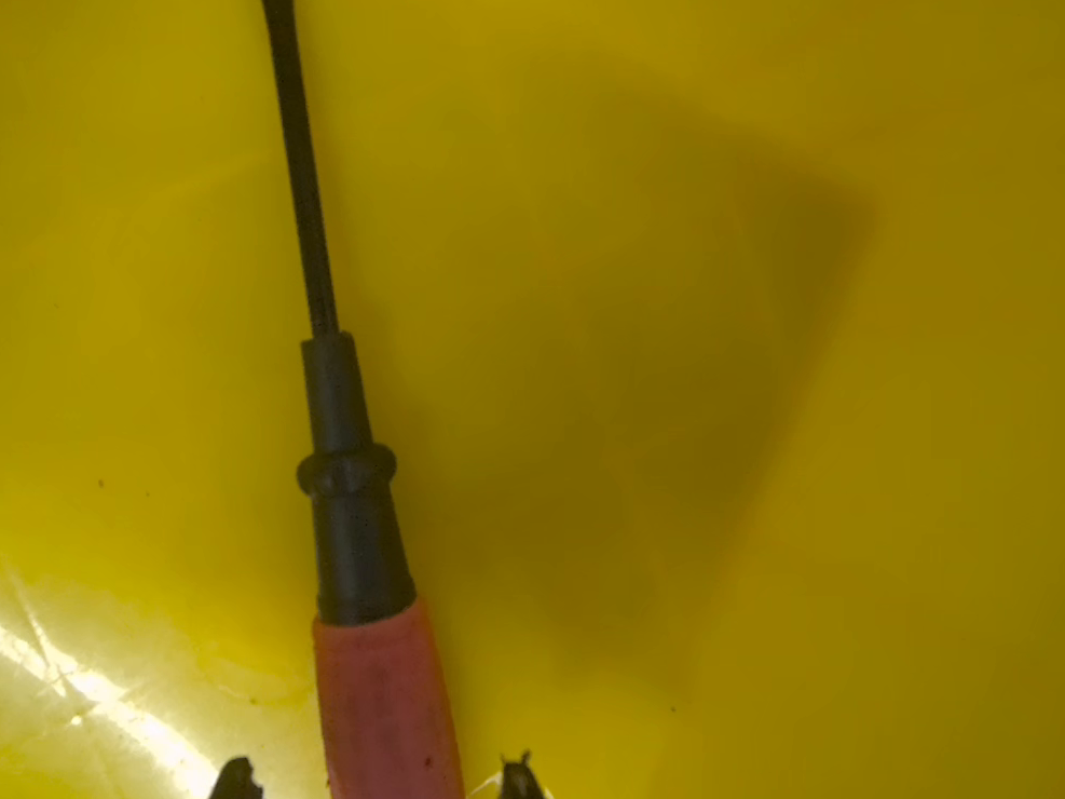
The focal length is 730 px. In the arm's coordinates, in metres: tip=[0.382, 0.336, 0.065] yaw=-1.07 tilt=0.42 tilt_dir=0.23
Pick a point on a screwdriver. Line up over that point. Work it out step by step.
Screwdriver: at (392, 758)
Where the gripper would land: (409, 723)
Error right in the picture ≈ -0.004 m
Error up in the picture ≈ -0.005 m
Picture right, in the arm's axes = (cos(yaw), sin(yaw)) = (cos(-1.07), sin(-1.07)) = (0.480, -0.877)
Picture up, in the arm's axes = (-sin(yaw), cos(yaw)) = (0.877, 0.480)
Move = error right * picture right + error up * picture up = -0.004 * (0.480, -0.877) + (-0.005) * (0.877, 0.480) = (-0.006, 0.001) m
New position = tip + move = (0.382, 0.336) + (-0.006, 0.001) = (0.376, 0.337) m
Length of the move = sqrt((-0.006)^2 + 0.001^2) = 0.006 m
Already lined up (within 0.02 m)? 0.006 < 0.02, so yes
